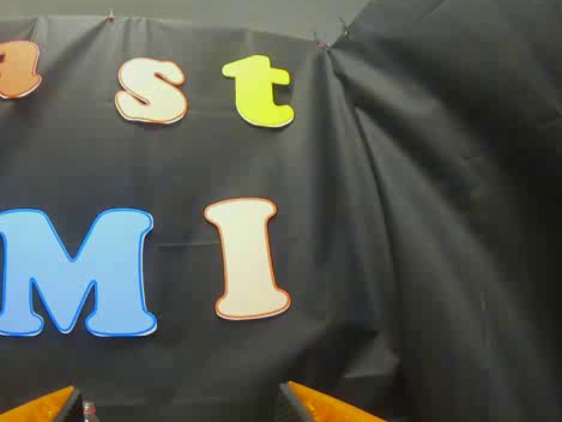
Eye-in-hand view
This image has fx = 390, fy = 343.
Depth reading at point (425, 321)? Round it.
about 68 cm

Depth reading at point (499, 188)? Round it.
about 62 cm

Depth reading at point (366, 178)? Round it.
about 91 cm

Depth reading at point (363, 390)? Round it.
about 72 cm

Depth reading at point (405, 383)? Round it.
about 70 cm

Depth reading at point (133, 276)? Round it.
about 73 cm

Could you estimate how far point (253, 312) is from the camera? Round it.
about 78 cm

